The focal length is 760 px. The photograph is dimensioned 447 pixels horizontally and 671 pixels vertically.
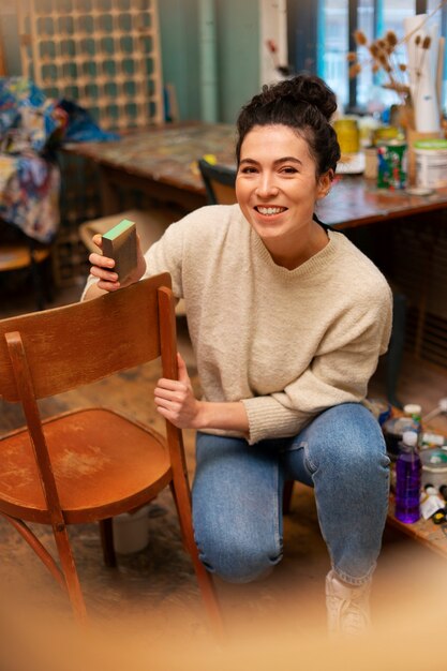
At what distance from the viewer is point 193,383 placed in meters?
2.61

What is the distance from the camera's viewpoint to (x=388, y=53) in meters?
2.24

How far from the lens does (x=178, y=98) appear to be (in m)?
3.93

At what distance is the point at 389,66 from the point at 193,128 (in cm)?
141

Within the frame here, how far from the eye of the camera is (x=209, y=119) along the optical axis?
3686 millimetres

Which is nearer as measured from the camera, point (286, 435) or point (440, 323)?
point (286, 435)

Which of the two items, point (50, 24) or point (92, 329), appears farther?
point (50, 24)

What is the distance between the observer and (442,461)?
164 cm

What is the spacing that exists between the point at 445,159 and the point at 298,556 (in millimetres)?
1222

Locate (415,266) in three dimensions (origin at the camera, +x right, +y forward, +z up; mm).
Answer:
(691, 2729, 249)

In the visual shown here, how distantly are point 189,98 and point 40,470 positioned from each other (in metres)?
3.11

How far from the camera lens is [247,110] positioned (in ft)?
4.09

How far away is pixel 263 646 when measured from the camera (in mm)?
227

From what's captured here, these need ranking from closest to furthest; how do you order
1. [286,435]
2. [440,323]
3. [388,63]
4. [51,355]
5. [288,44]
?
[51,355] → [286,435] → [388,63] → [440,323] → [288,44]

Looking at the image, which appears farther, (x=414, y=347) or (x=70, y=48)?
(x=70, y=48)

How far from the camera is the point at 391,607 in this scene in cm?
24

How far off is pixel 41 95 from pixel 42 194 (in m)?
0.44

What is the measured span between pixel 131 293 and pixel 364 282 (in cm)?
41

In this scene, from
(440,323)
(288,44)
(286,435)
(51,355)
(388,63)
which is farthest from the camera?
(288,44)

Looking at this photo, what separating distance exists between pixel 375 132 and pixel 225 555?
1.77 meters

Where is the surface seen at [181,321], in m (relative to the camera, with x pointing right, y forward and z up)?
(-0.16, 2.90, 0.06)

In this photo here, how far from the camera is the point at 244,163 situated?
1226 mm

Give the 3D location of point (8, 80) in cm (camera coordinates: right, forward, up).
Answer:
(-91, 320, 107)
